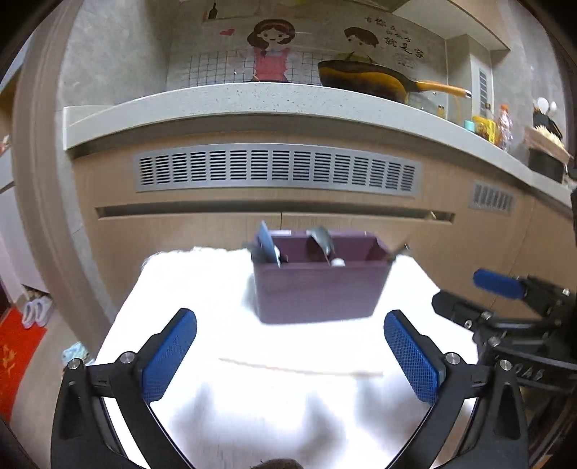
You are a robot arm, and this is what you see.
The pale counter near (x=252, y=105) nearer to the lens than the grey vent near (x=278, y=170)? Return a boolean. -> true
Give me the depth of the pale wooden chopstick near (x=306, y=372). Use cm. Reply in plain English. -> The distance between the lens and the pale wooden chopstick near (x=306, y=372) is 23.4 centimeters.
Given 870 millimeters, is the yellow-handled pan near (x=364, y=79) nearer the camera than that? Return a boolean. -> true
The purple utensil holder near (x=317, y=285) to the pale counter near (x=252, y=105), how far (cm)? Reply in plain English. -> The distance of the purple utensil holder near (x=317, y=285) from the pale counter near (x=252, y=105) is about 28.9 centimeters.
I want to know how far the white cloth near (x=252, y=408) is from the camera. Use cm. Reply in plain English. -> The z-distance from the camera to the white cloth near (x=252, y=408) is 18.8 centimeters.
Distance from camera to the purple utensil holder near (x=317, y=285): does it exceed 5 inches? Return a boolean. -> true
